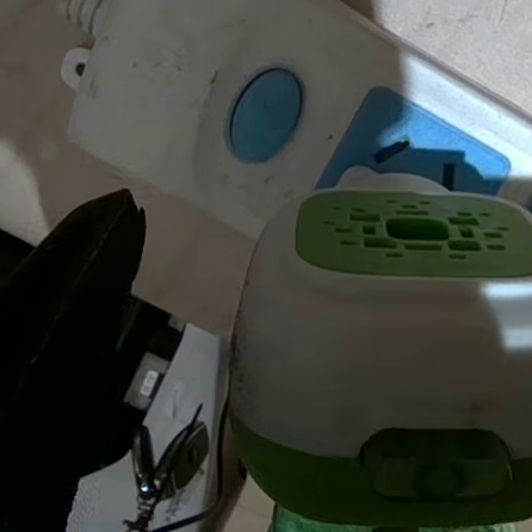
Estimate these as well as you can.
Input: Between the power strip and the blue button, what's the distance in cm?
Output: 2.4
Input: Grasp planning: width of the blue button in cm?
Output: 1.3
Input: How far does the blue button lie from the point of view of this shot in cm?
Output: 16.1
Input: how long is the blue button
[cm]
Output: 2.1
